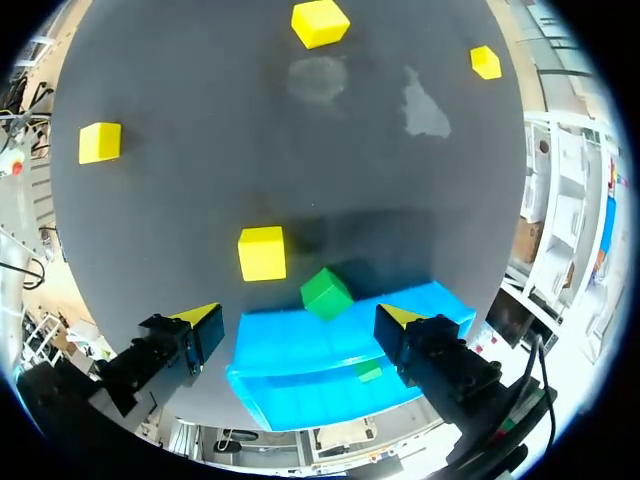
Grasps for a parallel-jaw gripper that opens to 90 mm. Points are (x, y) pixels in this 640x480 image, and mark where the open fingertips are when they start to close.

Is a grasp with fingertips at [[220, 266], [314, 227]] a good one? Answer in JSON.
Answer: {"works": true}

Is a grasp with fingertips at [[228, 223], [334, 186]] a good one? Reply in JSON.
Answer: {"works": false, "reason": "slips"}

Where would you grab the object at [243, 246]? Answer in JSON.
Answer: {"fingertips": [[231, 249], [298, 245]]}

